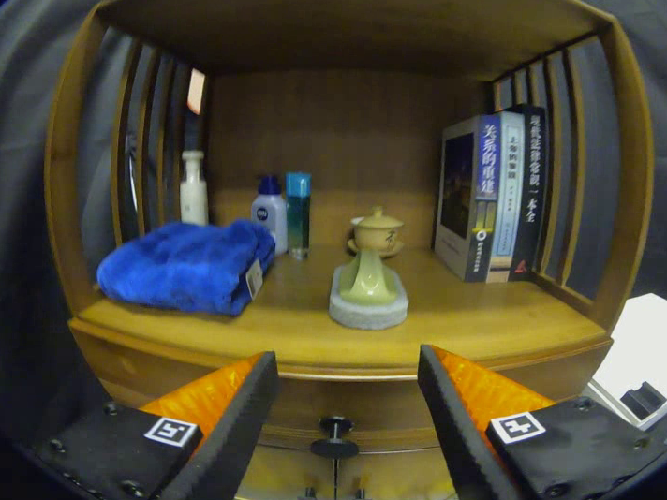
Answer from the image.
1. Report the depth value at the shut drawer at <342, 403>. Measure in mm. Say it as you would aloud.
Two hundred twenty-four millimetres
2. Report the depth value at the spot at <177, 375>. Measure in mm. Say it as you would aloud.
Two hundred twenty-six millimetres
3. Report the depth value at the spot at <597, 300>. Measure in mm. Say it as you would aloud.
Two hundred thirty-two millimetres
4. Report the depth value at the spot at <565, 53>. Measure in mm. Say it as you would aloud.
Two hundred twenty-four millimetres
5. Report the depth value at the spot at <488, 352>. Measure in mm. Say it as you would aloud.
Two hundred twenty-five millimetres
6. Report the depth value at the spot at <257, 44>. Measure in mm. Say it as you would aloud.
Three hundred fifty-three millimetres
